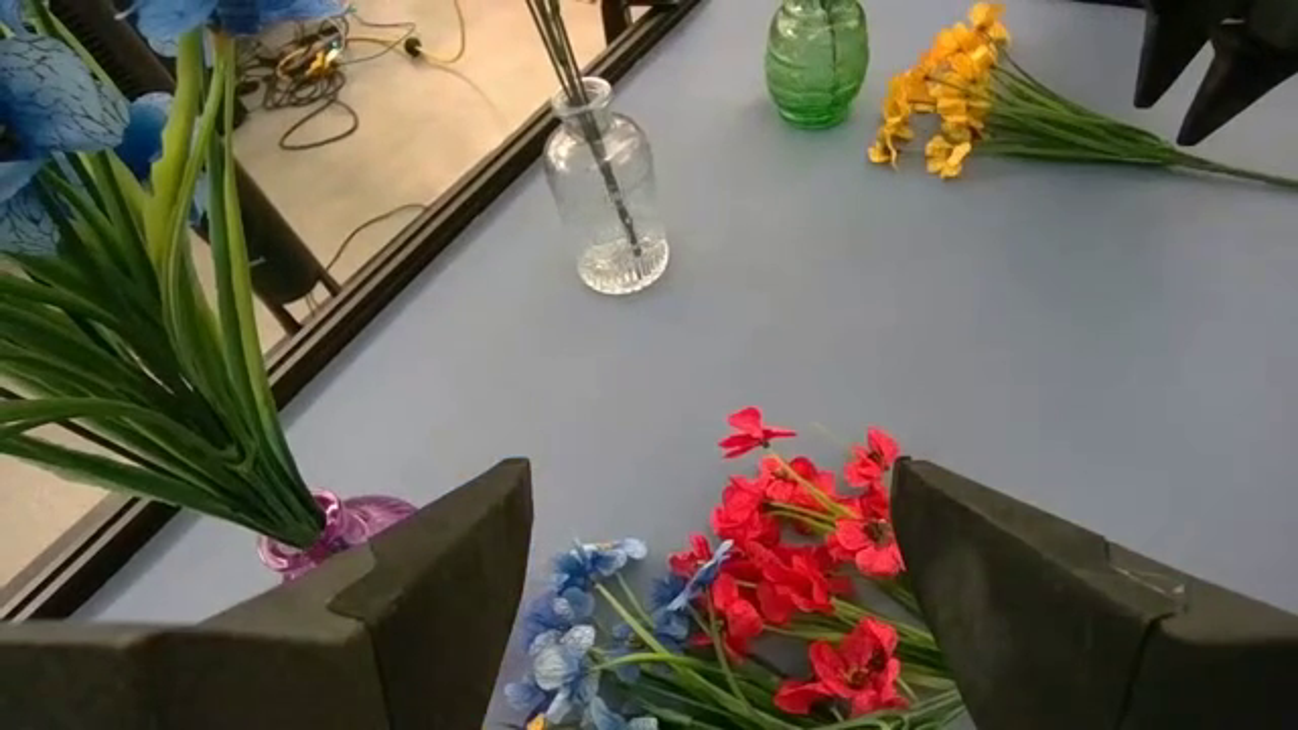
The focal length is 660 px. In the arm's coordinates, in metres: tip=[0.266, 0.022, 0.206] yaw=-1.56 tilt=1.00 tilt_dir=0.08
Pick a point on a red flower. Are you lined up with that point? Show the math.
Red flower: at (862, 540)
Where the gripper would land if lowered vertically: (733, 702)
Offset right in the image: about 0.058 m
Offset up in the image: about 0.057 m
Image right, in the arm's axes = (cos(yaw), sin(yaw)) = (cos(-1.56), sin(-1.56)) = (0.011, -1.000)
Image up, in the arm's axes = (-sin(yaw), cos(yaw)) = (1.000, 0.011)
Move = offset right * image right + offset up * image up = 0.058 * (0.011, -1.000) + 0.057 * (1.000, 0.011) = (0.058, -0.057) m
Goal = tip + move = (0.266, 0.022) + (0.058, -0.057) = (0.324, -0.035) m
Length of the move = sqrt(0.058^2 + (-0.057)^2) = 0.081 m
Lined up (within 0.02 m)? 0.081 >= 0.02, so no
